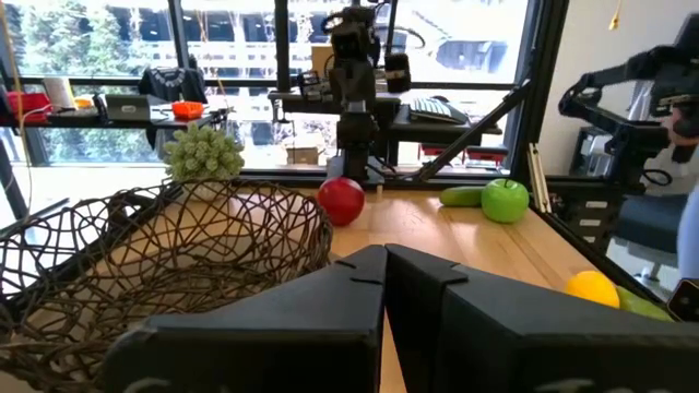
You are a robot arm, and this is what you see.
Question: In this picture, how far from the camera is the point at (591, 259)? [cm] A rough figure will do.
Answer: 52 cm

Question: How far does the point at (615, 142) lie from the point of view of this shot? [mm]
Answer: 673 mm

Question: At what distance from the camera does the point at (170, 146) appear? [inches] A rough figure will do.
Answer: 27 in

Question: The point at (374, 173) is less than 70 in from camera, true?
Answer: yes

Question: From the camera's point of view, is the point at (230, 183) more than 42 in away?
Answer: no

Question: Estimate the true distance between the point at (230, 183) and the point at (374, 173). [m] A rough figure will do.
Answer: 0.31 m

